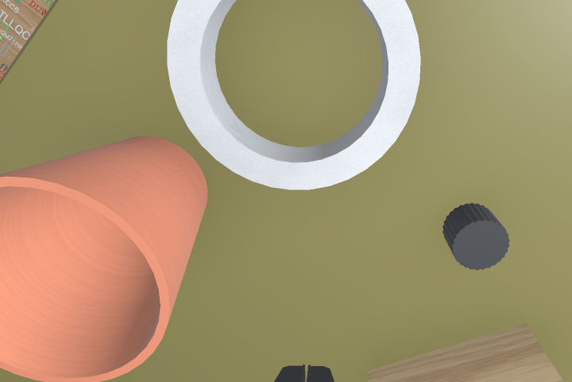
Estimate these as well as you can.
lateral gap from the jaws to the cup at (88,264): left by 10cm
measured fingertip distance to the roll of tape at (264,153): 10cm
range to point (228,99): 20cm
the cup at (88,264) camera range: 19cm
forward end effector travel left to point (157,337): 2cm
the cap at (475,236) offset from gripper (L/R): right by 7cm
